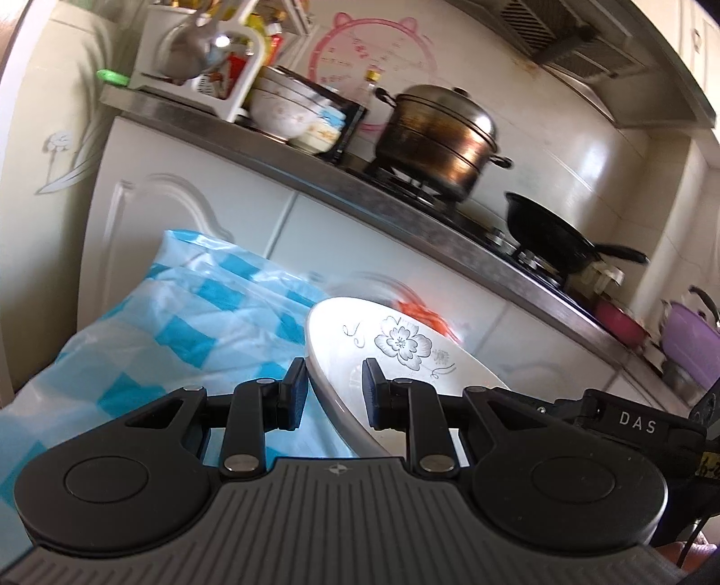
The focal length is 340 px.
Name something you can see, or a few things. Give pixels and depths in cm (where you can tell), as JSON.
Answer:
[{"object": "steamer pot", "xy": [436, 135], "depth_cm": 56.4}, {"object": "black pan", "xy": [553, 234], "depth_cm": 64.4}, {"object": "counter", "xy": [405, 203]}]

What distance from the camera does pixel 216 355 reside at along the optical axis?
9.84 inches

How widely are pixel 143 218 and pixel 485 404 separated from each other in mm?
576

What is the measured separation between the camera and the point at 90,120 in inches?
15.77

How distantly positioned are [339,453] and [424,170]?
51.5cm

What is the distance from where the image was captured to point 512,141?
850 mm

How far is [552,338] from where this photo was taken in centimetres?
49.5

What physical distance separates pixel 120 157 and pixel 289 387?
1.870ft

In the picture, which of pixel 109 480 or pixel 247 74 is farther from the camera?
pixel 247 74

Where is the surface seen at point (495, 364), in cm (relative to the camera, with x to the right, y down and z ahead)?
(24.1, 12.5, 52.9)

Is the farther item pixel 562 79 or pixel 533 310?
pixel 562 79

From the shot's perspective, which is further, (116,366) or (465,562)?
(116,366)

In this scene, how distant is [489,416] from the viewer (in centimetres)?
8.0

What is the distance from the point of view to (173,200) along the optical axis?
0.47m

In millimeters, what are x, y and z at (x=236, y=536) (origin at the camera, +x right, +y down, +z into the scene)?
(-19, 39, 41)

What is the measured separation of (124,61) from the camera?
15.16 inches

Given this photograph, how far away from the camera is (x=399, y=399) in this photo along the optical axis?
0.11 meters
